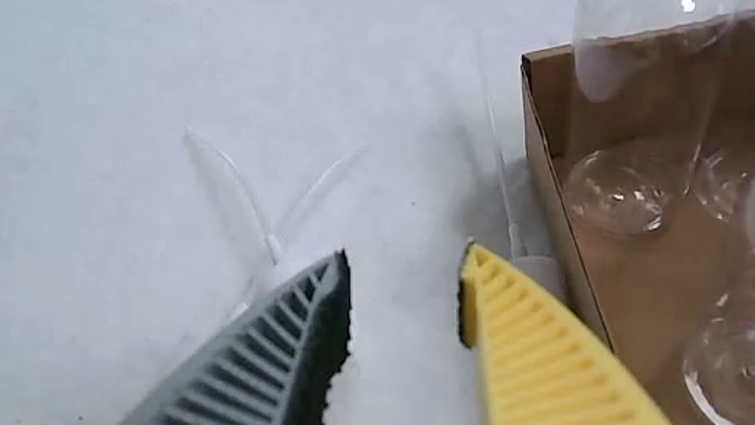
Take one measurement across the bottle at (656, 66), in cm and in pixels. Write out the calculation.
Physical size ≈ 4.3 cm
Edges: (573, 46), (713, 80)
Size in pixels = √((713 - 573)² + (80 - 46)²) = 144 px
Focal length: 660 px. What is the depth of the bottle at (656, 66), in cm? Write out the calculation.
Depth = focal length × physical size / size in pixels = 660 × 4.3 / 144 = 19.7 cm
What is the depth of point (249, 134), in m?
0.297
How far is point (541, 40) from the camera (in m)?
0.305
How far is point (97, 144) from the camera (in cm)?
30.9
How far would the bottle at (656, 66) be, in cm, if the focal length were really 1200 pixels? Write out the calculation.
Depth = focal length × physical size / size in pixels = 1200 × 4.3 / 144 = 35.8 cm
